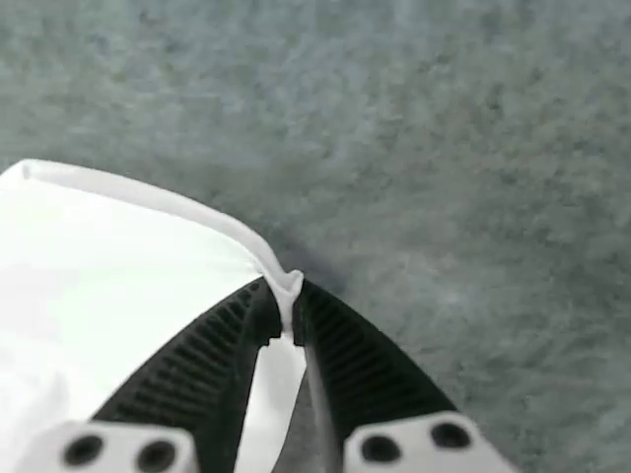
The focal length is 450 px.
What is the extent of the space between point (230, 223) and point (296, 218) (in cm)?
1.9

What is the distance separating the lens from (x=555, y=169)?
122 mm

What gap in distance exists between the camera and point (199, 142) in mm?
121

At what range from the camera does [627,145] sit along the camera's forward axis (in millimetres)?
119

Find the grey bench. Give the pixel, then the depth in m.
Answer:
(444, 129), 0.119 m

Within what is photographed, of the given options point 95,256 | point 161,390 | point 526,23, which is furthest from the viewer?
point 95,256

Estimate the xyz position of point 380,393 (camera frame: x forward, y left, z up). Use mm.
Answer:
(87, -14, -32)

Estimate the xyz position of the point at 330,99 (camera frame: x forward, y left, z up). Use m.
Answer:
(0.116, -0.005, 0.034)

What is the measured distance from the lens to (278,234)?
0.430ft

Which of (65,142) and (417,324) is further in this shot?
(417,324)

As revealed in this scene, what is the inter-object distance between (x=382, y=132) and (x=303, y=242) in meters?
0.039

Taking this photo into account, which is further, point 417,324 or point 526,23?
point 417,324

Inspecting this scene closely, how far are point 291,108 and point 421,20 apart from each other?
0.125 ft

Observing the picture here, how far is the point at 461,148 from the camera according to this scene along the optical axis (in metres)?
0.121

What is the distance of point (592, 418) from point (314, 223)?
0.122 metres

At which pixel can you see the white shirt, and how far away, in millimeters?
(109, 256), 131 millimeters

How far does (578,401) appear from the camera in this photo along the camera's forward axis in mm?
154

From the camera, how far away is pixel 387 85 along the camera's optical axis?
115mm

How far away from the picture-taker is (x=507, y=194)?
12.5 cm
